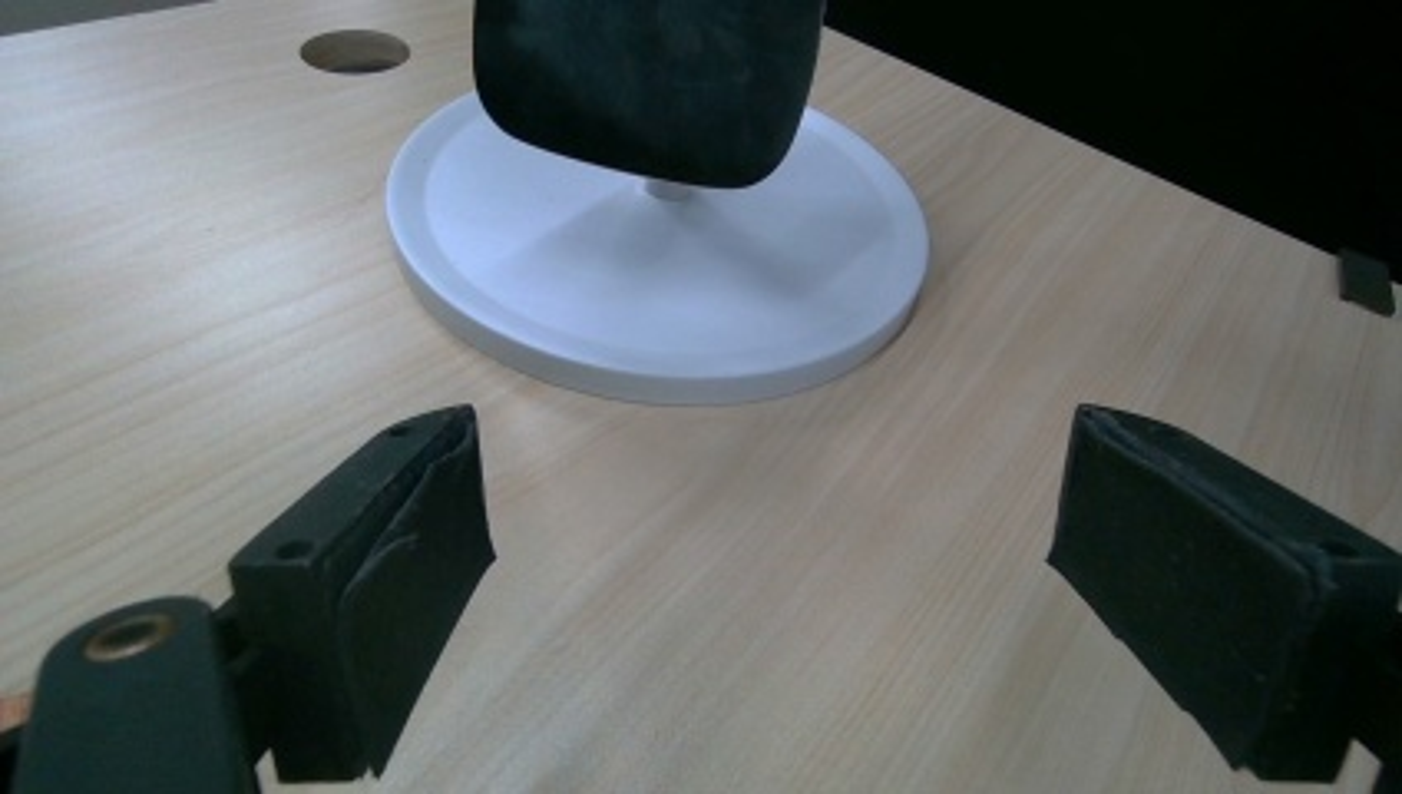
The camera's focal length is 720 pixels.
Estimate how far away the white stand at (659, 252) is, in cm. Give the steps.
Actual span ≈ 18.8 cm
Edges: (398, 240), (923, 266)
Apparent span = sqrt((923 - 398)^2 + (266 - 240)^2) = 526 px
Depth = focal length * actual span / apparent span = 720 * 18.8 / 526 = 25.7 cm
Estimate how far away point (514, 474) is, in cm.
19.8
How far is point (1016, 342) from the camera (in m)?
0.26
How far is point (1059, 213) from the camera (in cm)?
33.1
